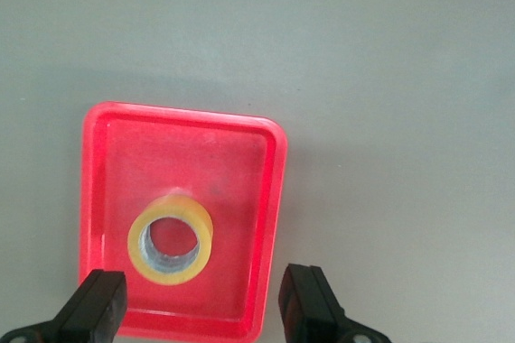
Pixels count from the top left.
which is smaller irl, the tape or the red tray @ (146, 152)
The tape
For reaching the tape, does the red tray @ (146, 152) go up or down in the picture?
Down
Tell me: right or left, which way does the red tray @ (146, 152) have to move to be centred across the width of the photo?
Right
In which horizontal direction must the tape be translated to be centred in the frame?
Right
